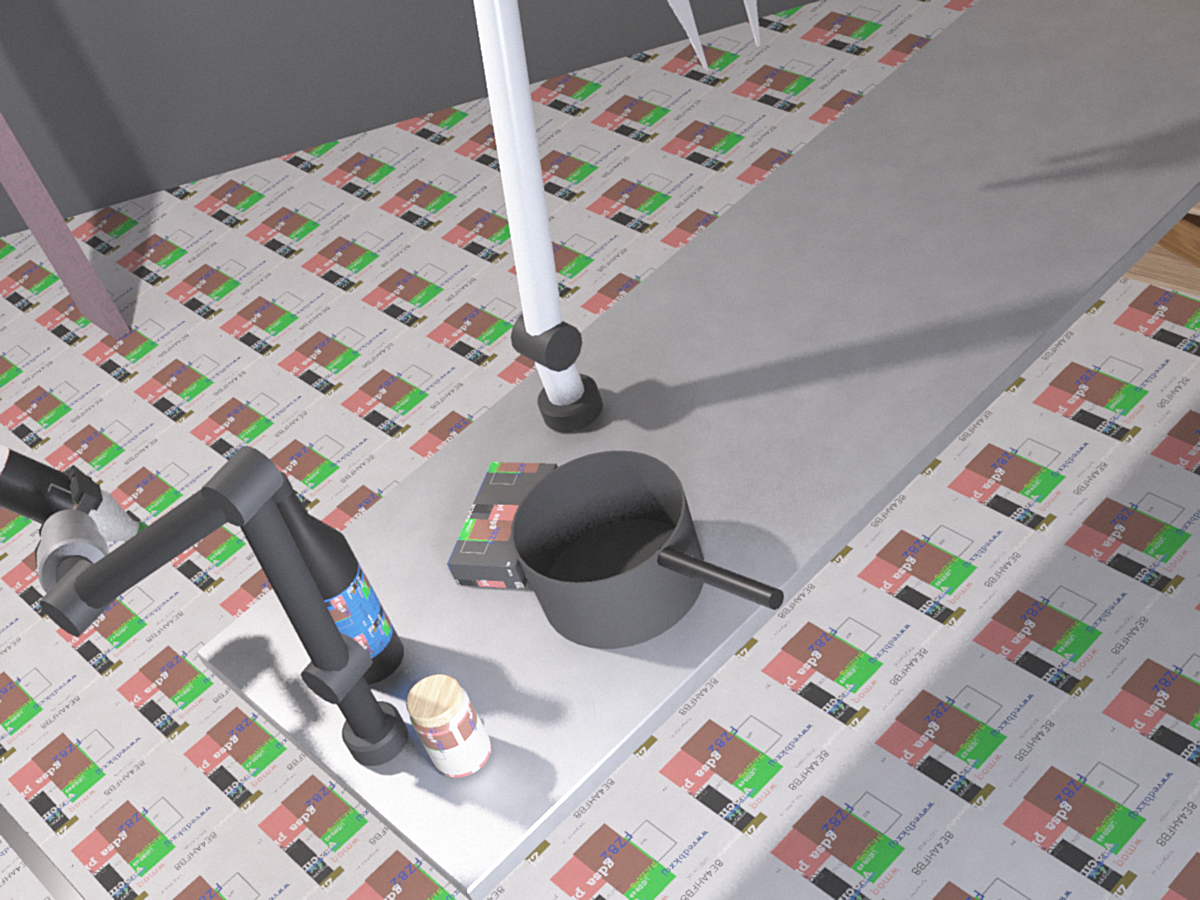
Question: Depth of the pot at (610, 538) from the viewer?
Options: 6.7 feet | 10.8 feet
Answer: 6.7 feet

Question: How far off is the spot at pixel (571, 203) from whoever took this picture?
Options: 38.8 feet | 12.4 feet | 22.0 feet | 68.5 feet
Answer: 12.4 feet

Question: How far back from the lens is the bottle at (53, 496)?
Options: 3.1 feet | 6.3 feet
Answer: 6.3 feet

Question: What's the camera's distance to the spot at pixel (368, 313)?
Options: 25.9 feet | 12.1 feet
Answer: 12.1 feet

